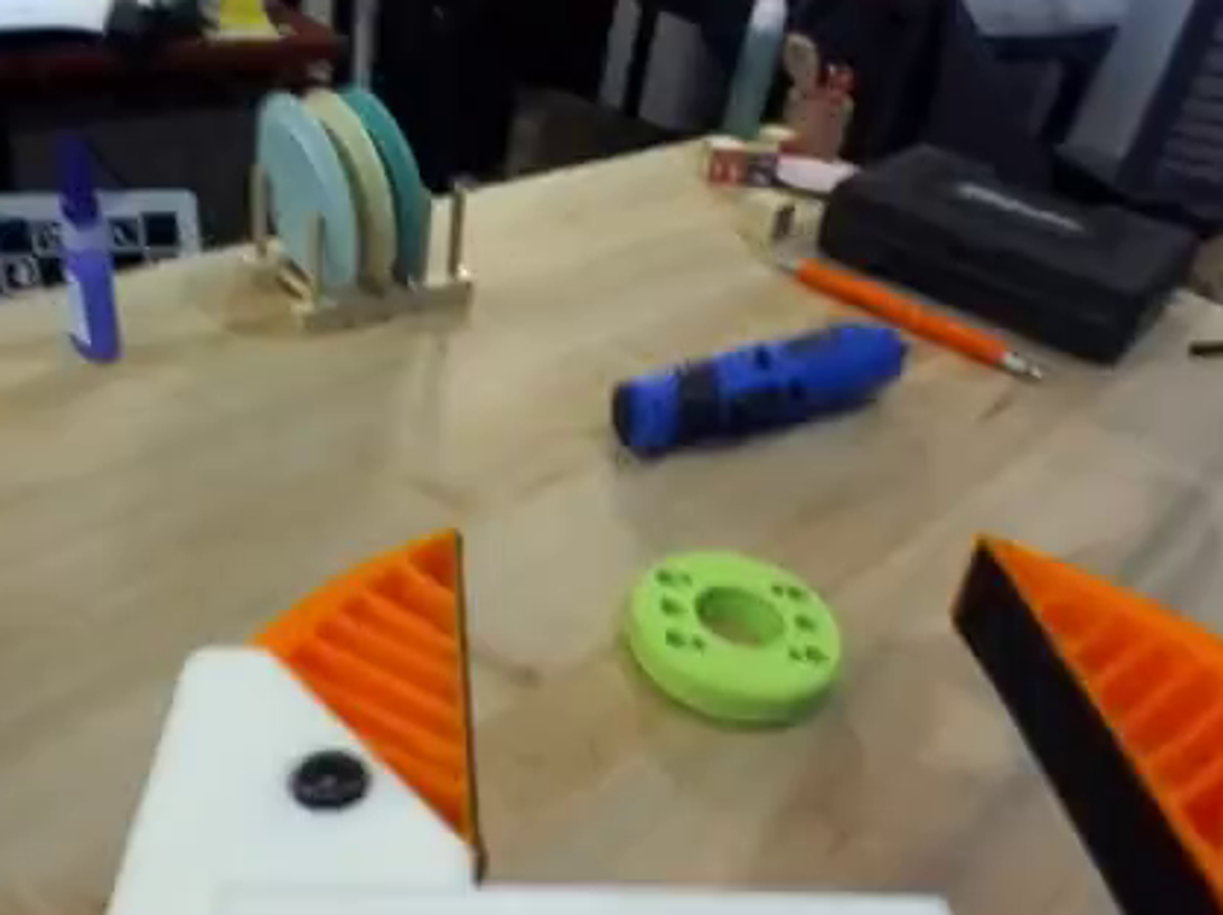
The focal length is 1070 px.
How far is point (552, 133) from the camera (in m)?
2.342
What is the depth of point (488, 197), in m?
0.852
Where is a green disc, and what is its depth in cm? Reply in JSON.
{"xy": [734, 640], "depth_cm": 46.5}
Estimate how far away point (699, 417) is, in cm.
57.3
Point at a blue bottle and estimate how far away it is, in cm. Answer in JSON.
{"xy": [83, 227], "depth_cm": 55.2}
